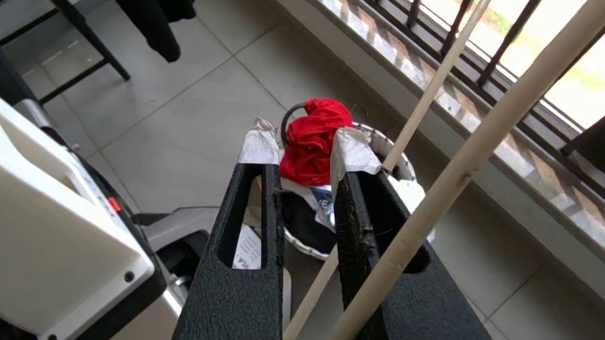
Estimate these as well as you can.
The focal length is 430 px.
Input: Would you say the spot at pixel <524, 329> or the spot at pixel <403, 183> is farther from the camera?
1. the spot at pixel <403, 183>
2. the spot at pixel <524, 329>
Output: 2
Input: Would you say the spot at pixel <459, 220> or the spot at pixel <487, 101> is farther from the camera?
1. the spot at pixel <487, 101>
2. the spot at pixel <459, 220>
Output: 2
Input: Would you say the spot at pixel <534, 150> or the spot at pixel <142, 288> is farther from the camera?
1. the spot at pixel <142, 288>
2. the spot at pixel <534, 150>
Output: 2
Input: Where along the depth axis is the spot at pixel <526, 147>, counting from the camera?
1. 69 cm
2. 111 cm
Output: 2
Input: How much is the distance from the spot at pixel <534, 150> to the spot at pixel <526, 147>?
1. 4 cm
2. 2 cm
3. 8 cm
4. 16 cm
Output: 2
